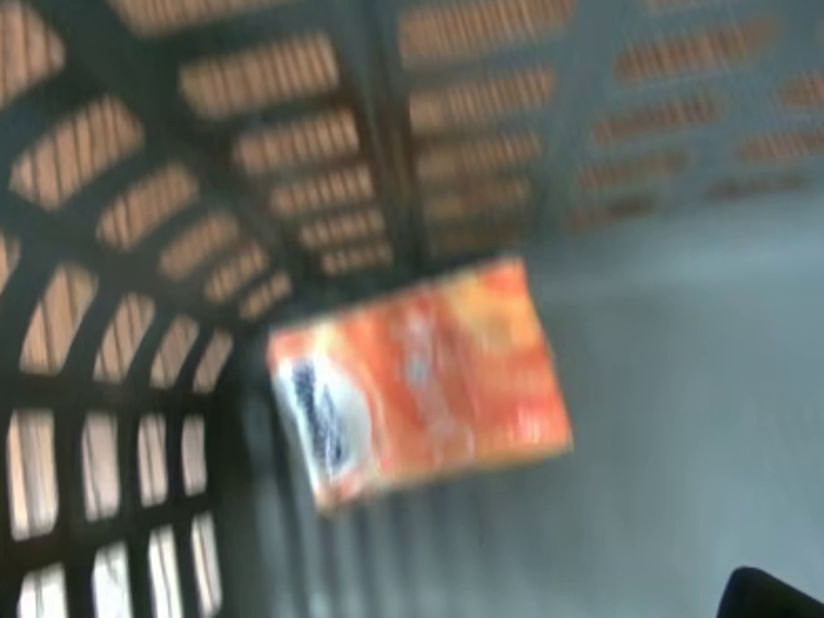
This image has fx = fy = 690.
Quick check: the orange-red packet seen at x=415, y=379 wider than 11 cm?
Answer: no
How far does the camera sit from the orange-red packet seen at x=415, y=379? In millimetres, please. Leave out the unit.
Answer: 184
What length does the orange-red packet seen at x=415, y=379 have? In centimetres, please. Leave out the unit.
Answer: 7.2
